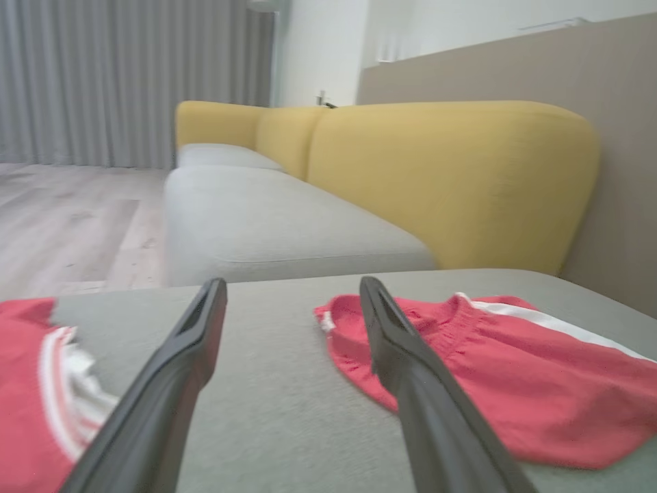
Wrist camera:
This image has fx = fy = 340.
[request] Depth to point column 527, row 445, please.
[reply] 8.8 inches.
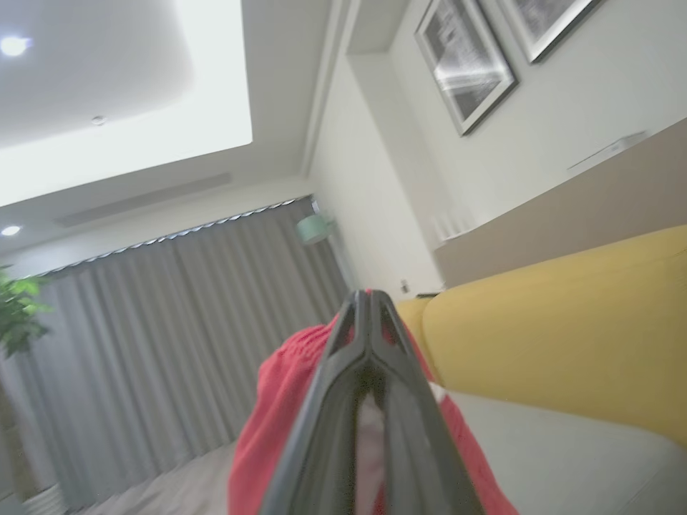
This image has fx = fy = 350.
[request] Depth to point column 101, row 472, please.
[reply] 115.2 inches.
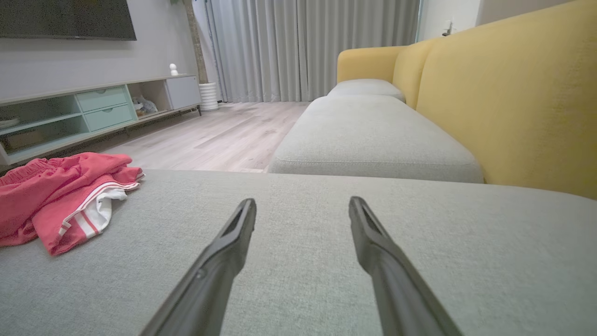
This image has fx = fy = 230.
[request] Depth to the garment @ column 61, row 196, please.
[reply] 12.5 inches.
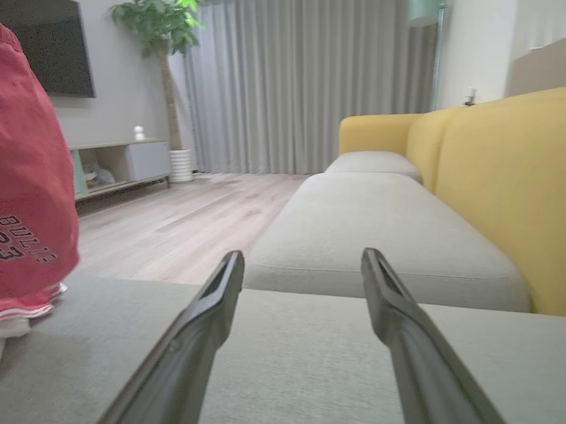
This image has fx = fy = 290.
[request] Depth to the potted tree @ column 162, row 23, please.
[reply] 113.8 inches.
